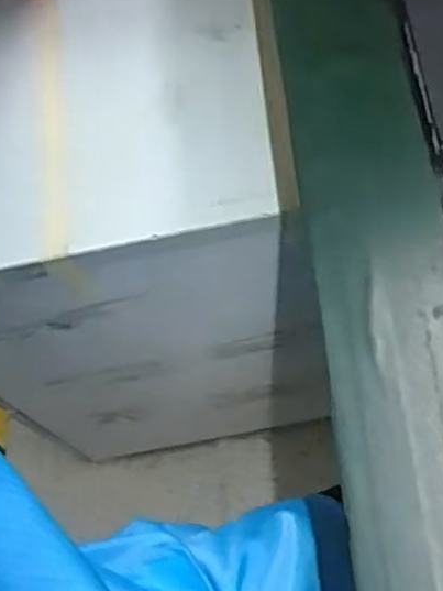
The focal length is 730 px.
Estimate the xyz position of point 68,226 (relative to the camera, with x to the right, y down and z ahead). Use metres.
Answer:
(-0.118, -0.052, 0.620)

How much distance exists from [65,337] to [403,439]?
0.438 meters

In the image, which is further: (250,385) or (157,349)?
(250,385)

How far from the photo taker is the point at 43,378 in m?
0.811

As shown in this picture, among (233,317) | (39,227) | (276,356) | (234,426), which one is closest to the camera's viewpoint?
(39,227)

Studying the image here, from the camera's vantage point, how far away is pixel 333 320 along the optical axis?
1.392 ft

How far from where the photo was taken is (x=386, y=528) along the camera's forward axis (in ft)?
1.196

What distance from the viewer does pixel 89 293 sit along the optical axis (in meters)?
0.679

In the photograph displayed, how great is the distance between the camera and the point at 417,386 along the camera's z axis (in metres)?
0.397

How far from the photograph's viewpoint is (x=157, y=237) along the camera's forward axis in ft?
2.000

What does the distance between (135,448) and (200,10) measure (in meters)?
0.596

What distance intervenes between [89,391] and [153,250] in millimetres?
293

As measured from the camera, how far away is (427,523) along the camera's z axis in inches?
14.26

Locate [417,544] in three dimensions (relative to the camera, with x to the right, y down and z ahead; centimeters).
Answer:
(10.0, 12.9, 35.9)

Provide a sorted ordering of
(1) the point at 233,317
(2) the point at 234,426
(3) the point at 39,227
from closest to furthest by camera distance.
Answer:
1. (3) the point at 39,227
2. (1) the point at 233,317
3. (2) the point at 234,426

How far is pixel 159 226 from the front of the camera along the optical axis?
23.99 inches

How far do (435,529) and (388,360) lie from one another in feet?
0.322

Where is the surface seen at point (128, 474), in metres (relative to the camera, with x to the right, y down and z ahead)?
(-0.134, 0.263, 1.077)

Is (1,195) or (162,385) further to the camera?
(162,385)

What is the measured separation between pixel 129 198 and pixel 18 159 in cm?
10.2

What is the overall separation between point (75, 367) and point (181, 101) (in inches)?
11.93

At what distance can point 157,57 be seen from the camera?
0.679 m
